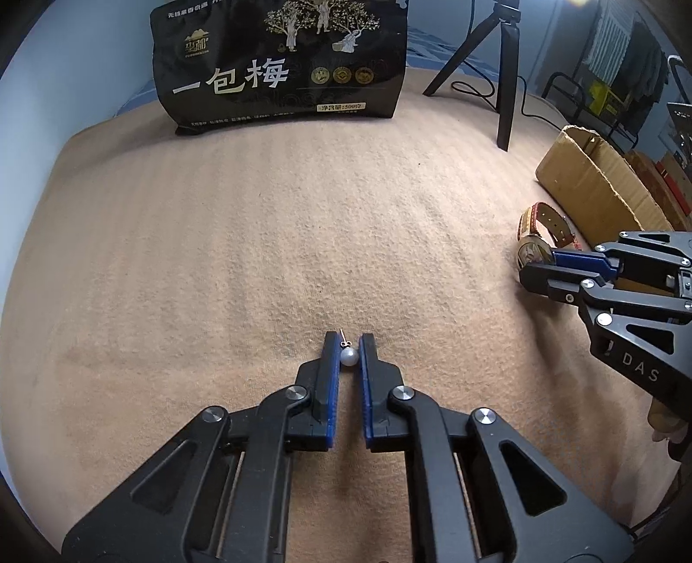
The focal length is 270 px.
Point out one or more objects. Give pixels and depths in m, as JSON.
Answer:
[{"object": "black snack bag", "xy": [281, 61], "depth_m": 0.176}, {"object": "round pearl earring", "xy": [348, 356], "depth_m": 0.116}, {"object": "fuzzy tan blanket", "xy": [216, 243], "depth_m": 0.146}]

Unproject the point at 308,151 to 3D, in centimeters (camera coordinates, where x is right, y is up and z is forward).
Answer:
(-3.1, 9.7, 19.4)

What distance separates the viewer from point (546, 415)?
10.3 centimetres

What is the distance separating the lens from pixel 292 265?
0.464ft

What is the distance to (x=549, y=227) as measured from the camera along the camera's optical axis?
15.2cm

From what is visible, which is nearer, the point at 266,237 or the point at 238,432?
the point at 238,432

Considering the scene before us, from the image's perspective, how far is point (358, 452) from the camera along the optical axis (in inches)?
3.84

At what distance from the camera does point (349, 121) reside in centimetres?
22.5

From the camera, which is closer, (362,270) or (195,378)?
(195,378)

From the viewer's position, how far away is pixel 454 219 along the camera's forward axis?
167 mm

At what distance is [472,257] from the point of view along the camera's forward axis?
15.2 cm

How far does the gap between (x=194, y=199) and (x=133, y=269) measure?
0.065 m

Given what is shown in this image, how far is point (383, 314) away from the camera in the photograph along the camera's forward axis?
0.430 ft

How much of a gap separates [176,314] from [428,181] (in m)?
0.189

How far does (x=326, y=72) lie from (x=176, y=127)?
0.174m

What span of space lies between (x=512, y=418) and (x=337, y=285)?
0.119 metres

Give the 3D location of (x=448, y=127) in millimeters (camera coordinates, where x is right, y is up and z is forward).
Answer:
(108, 154, 238)

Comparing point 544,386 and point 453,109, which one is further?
point 453,109
